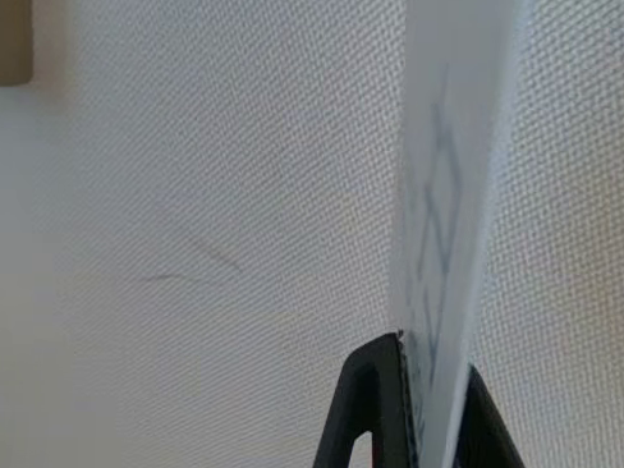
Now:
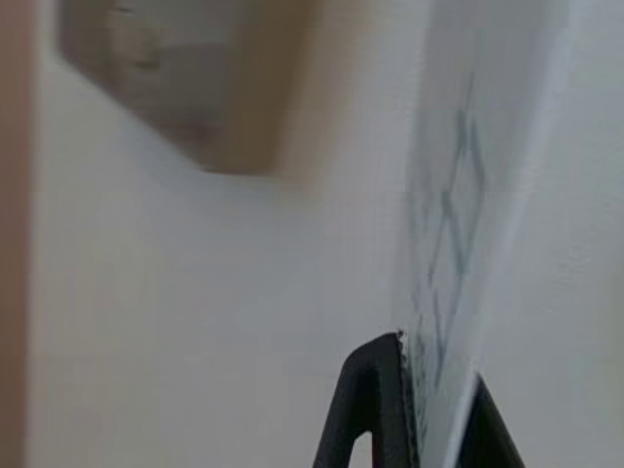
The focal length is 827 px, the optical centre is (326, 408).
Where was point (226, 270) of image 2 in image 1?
[9, 190]
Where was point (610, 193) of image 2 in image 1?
[279, 55]
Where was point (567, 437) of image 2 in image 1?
[301, 300]
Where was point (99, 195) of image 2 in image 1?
out of view
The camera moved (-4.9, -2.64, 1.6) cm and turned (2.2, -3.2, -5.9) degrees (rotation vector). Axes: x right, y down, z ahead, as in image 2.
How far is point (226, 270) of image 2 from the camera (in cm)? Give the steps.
Match in image 1: (9, 190)
Lens distortion: small
Without the rotation = (9, 190) rotated by (-2.2, 3.2, 5.9) degrees = (85, 199)
Parallax in x = 85 − 226 = -141 px
Pixels from centre = 85 − 326 = -241 px
Depth = (focal length × move right − pixels from centre × move ahead) / parallax = (827 × (-4.9) − (-241) × 1.6) / (-141) = (-4052.3 − (-385.6)) / (-141) = -3666.7 / (-141) = 26.0 cm
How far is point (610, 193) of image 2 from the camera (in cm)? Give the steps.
Match in image 1: (279, 55)
Lens distortion: small
Without the rotation = (279, 55) rotated by (-2.2, 3.2, 5.9) degrees = (360, 91)
Parallax in x = 360 − 610 = -250 px
Pixels from centre = 360 − 326 = 34 px
Depth = (focal length × move right − pixels from centre × move ahead) / parallax = (827 × (-4.9) − 34 × 1.6) / (-250) = (-4052.3 − 54.4) / (-250) = -4106.7 / (-250) = 16.4 cm
